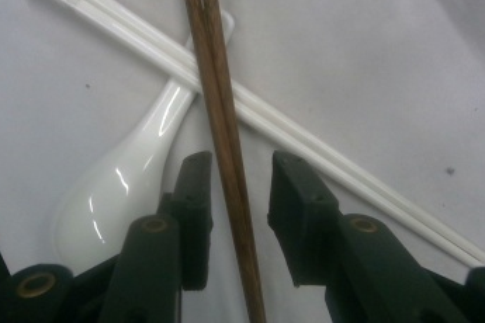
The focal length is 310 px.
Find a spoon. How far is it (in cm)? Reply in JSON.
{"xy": [113, 197], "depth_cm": 13.2}
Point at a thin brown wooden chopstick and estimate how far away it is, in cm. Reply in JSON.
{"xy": [210, 52], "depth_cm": 12.8}
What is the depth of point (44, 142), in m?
0.14
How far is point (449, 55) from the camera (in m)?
0.15
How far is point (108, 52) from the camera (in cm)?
14.6
